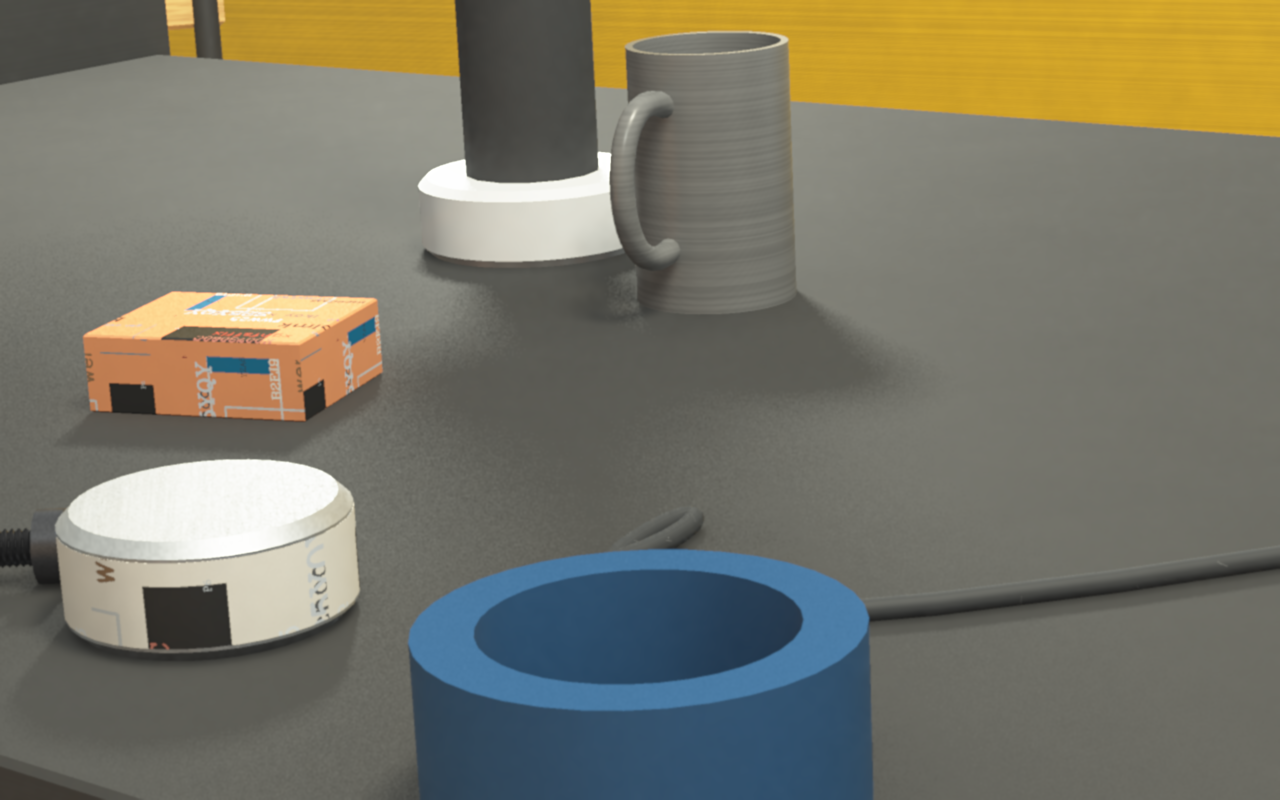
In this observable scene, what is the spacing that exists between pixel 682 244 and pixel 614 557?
0.450 m

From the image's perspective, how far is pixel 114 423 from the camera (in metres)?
0.993

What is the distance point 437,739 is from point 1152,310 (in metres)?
0.554

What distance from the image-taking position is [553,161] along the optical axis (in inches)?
48.06

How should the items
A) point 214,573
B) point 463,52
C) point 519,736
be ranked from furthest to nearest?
point 463,52
point 214,573
point 519,736

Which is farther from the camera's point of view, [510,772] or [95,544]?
[95,544]

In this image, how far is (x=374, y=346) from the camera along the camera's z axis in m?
1.036

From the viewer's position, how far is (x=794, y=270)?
1.134m

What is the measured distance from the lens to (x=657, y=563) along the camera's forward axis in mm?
663

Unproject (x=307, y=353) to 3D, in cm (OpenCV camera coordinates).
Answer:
(-12.0, -1.7, 98.0)

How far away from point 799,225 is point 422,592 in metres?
0.517

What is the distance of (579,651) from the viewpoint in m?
0.662

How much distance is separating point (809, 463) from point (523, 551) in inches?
4.78

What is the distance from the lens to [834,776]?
599 mm

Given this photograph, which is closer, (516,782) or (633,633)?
(516,782)

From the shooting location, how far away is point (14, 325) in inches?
45.33

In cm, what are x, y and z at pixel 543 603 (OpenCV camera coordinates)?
(-2.3, 4.9, 65.4)
